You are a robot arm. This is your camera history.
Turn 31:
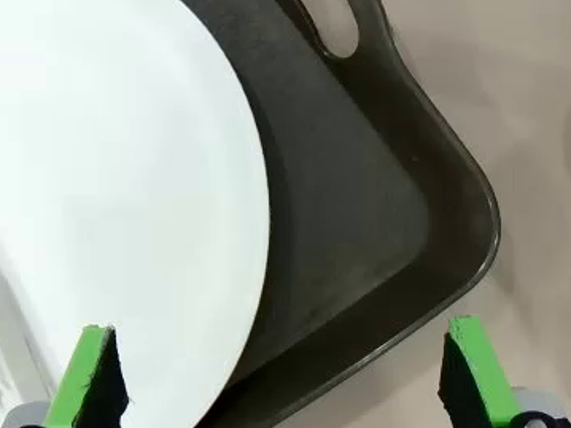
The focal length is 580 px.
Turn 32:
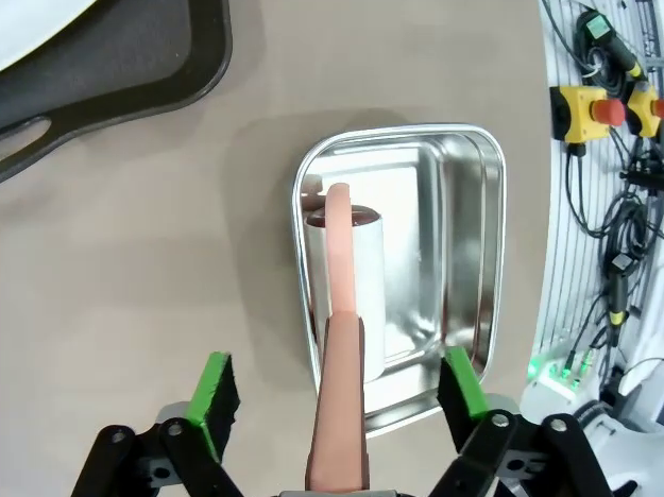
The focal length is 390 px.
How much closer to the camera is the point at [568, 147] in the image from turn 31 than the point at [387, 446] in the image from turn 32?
8.8 centimetres
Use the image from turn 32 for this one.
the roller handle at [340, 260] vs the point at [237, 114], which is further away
the point at [237, 114]
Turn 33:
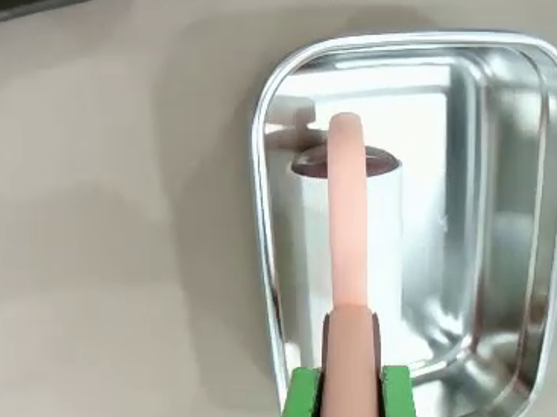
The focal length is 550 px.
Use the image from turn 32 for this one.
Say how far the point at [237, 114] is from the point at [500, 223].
about 16.6 centimetres
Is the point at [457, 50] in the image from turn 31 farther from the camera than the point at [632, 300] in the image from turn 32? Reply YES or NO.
NO
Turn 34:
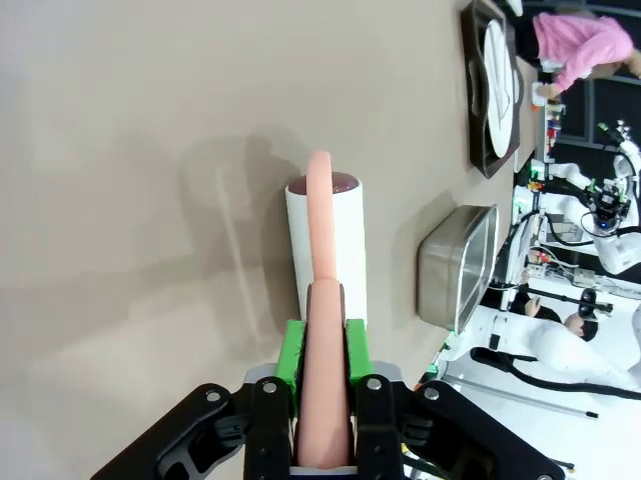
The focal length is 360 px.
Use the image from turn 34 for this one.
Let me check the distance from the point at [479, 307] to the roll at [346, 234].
about 85.3 centimetres
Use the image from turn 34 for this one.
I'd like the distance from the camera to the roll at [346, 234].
about 18.5 centimetres
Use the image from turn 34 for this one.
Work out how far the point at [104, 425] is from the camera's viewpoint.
about 14.4 centimetres
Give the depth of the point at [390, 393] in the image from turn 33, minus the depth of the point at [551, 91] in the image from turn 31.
-10.5 centimetres
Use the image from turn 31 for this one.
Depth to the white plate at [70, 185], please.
about 24.4 centimetres
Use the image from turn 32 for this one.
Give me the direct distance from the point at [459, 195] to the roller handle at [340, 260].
about 11.7 centimetres
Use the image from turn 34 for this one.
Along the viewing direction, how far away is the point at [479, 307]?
about 91.0 centimetres
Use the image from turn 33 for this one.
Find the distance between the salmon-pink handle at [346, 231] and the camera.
about 16.2 centimetres
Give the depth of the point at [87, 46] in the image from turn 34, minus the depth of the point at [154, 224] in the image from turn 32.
-9.2 centimetres
